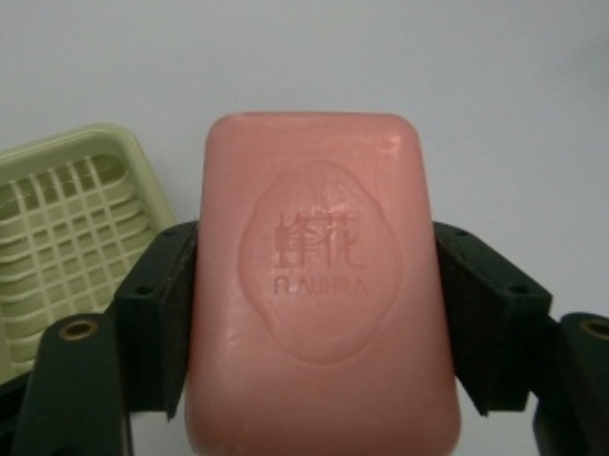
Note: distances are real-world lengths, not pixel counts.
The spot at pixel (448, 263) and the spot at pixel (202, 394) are 5.1 centimetres apart.
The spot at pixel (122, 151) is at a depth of 18.9 centimetres.
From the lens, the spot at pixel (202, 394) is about 6.8 centimetres away.
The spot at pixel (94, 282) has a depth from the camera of 17.1 centimetres.
